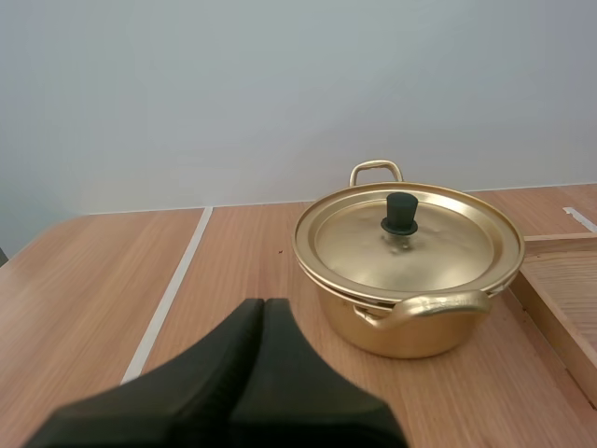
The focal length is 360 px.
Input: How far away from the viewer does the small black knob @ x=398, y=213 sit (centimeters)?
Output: 26.7
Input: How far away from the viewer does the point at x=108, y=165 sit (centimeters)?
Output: 47.6
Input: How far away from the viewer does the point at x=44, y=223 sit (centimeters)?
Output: 52.4
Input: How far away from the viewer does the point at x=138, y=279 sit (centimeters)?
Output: 37.4
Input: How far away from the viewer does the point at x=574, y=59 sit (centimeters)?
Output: 40.4
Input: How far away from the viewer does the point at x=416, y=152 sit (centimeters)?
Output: 46.3
